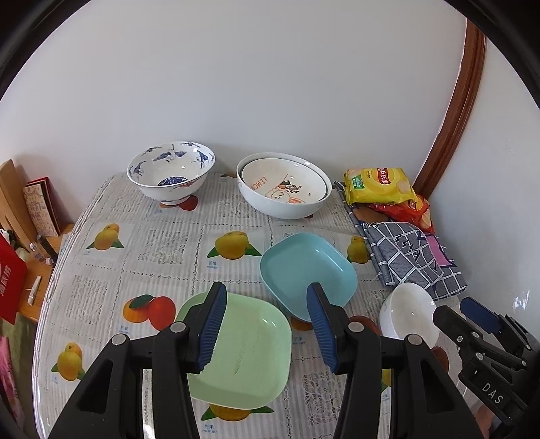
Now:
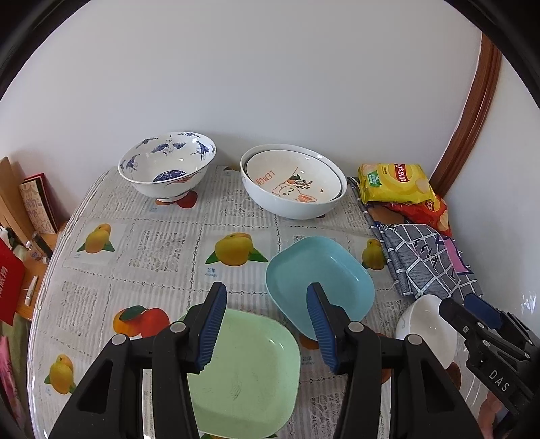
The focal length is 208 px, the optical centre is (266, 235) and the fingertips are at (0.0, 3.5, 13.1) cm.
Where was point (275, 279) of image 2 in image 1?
[269, 270]
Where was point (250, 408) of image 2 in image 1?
[248, 382]
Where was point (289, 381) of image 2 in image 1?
[281, 357]
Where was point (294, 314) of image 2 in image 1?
[286, 298]
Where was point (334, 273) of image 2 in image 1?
[321, 265]
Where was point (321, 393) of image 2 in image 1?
[312, 371]
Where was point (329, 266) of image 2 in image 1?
[317, 259]
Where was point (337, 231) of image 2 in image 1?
[323, 229]
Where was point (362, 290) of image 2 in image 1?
[346, 279]
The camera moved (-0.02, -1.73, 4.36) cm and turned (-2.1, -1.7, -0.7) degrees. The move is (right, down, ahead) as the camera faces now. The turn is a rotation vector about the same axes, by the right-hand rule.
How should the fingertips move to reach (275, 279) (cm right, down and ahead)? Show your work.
In image 1: (269, 270)
Lens distortion: small
Corrected for the turn = (269, 270) rotated by (2.1, 1.7, 0.7) degrees = (275, 262)
Disparity in y = 262 - 279 = -17 px
Pixels from centre = 262 - 235 = 27 px
Depth = (focal length · move down - pixels from centre · move ahead) / disparity = (208 · (-1.73) - 27 · 4.36) / (-17) = (-359.84 - 117.72) / (-17) = -477.56 / (-17) = 28.1 cm
Right of the camera ≈ 1.3 cm
Down from the camera ≈ 6.1 cm
From the fingertips = (right, down, depth) - fingertips = (1.3, 6.1, 28.1) - (0.0, 3.5, 13.1) = (1.3, 2.6, 15.0) cm
Would closing now pinch that exact spot? no
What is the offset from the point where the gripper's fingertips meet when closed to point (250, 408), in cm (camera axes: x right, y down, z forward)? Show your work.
In image 1: (248, 382)
Lens distortion: too large to triangulate
Depth by eye ≈ 16.4 cm
Right of the camera ≈ -1.7 cm
Down from the camera ≈ 18.5 cm
From the fingertips = (right, down, depth) - fingertips = (-1.7, 18.5, 16.4) - (0.0, 3.5, 13.1) = (-1.7, 15.0, 3.3) cm
Would closing now pinch that exact spot? no
